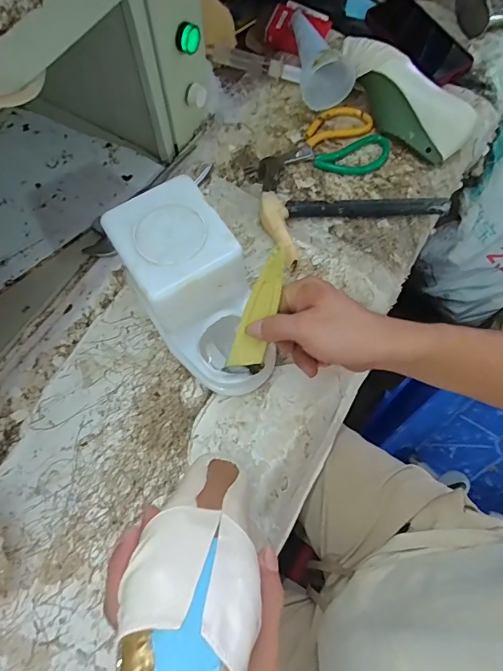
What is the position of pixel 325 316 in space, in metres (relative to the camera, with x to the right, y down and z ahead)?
(0.061, -0.015, 0.348)

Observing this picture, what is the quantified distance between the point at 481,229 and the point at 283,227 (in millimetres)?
605

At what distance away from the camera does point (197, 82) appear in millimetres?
519

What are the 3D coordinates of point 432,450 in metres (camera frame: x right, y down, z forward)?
(0.439, 0.280, 1.030)

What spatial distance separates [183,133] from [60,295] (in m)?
0.265

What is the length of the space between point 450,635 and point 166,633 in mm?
212

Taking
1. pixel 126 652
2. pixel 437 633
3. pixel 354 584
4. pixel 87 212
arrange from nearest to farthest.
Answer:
pixel 126 652, pixel 437 633, pixel 354 584, pixel 87 212

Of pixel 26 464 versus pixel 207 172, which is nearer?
pixel 26 464

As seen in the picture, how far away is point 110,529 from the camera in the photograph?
407mm

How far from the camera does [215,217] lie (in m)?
0.390

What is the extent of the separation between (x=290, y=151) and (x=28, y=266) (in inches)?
14.18

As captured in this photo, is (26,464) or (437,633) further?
(26,464)

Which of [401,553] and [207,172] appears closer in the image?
[401,553]

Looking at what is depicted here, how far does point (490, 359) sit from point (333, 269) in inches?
8.29

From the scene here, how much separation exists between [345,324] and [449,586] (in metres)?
0.245

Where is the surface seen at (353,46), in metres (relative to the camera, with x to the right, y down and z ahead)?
(0.130, -0.368, 0.541)

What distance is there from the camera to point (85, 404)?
1.469 ft

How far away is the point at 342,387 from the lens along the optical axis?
48.1cm

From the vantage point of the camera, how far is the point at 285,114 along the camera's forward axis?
587 mm

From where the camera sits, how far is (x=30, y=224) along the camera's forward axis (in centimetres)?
51.4

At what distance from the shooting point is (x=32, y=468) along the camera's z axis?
0.425 meters

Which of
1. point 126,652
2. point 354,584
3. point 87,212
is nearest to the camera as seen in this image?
point 126,652

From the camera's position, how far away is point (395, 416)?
944mm
